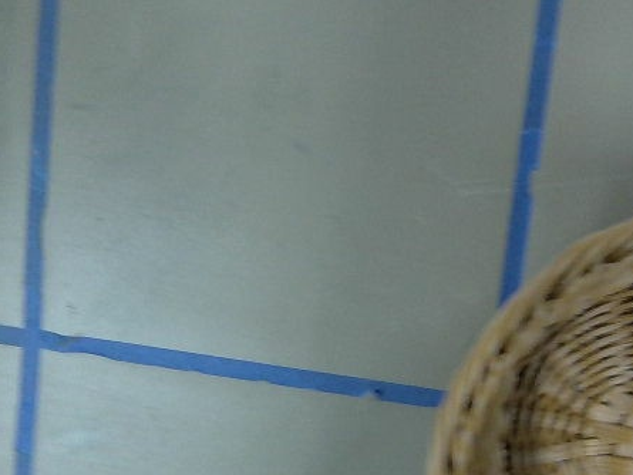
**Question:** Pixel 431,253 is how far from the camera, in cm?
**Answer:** It's roughly 31.7 cm from the lens.

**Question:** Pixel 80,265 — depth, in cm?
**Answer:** Close to 34.3 cm.

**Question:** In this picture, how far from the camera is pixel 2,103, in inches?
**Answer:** 13.4 in, roughly.

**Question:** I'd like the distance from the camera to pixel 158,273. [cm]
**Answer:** 33.8 cm or so.

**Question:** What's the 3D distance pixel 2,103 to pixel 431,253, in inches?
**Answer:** 8.8 in

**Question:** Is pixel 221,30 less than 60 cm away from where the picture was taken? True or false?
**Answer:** true

